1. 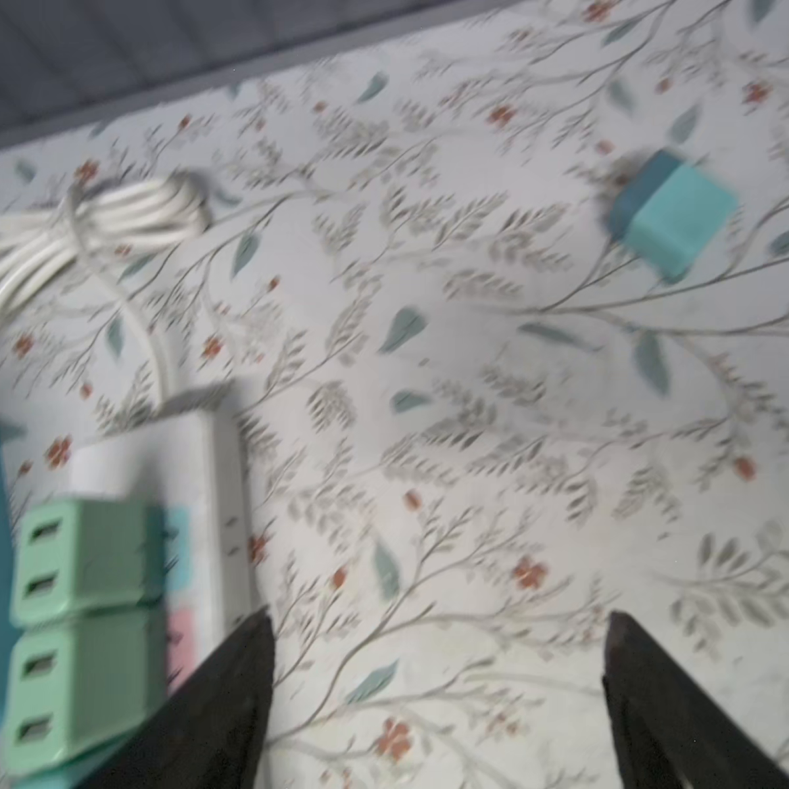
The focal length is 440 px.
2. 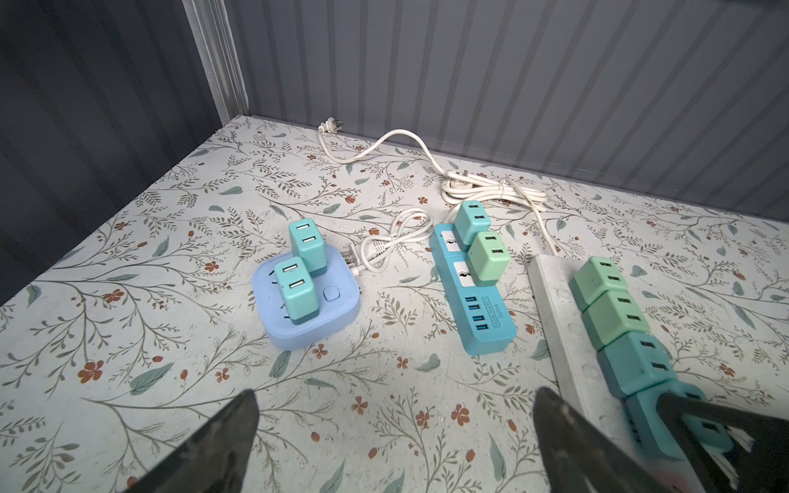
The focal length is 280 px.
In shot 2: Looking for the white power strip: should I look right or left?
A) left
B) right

B

